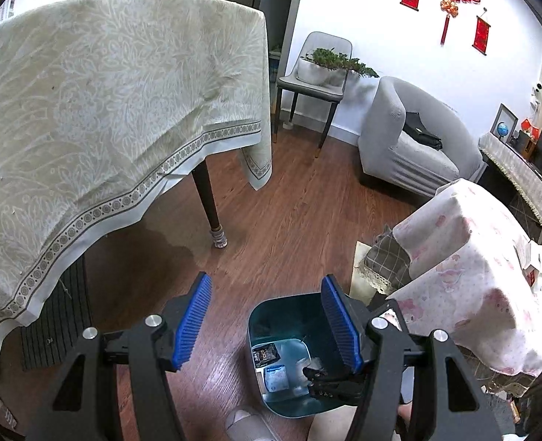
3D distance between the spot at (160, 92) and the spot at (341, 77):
146.6 cm
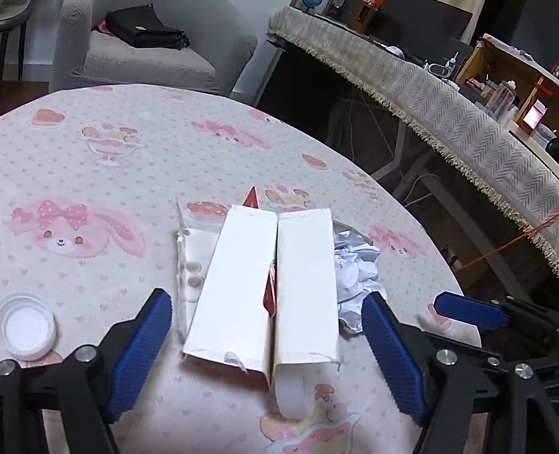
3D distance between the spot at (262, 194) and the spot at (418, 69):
84.1 cm
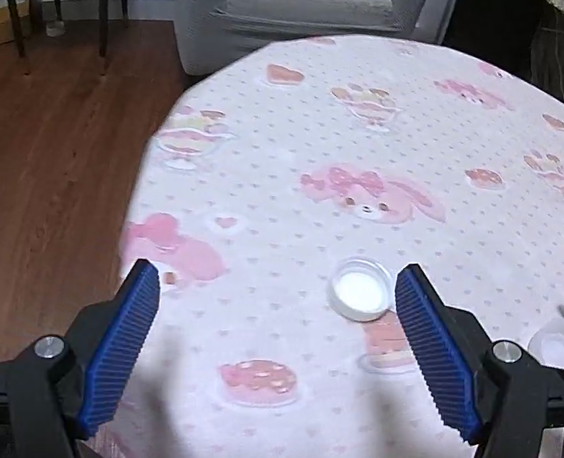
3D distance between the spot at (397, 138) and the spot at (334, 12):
83.5 cm
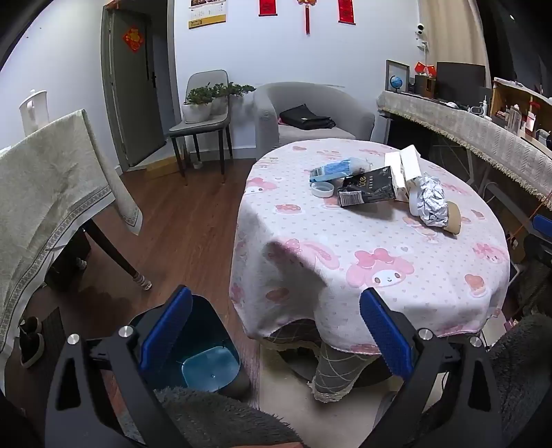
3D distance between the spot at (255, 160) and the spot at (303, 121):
64.4 cm
